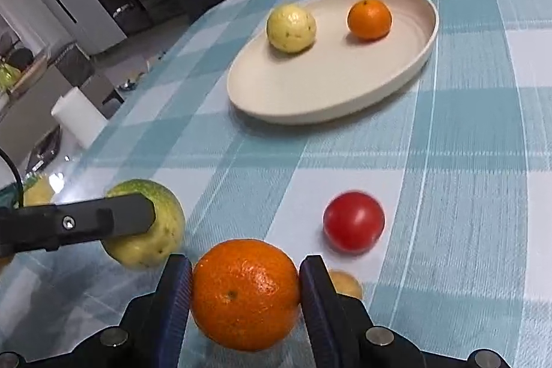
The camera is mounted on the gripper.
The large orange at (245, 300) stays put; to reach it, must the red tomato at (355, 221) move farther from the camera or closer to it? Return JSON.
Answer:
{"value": "closer"}
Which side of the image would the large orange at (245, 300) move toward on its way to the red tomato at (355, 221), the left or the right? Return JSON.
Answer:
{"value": "right"}
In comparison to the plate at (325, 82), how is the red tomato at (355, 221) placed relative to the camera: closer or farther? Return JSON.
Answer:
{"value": "closer"}
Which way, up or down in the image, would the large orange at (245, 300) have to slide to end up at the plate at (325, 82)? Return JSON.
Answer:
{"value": "up"}
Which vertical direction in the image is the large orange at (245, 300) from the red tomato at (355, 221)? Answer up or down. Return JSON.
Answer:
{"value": "down"}
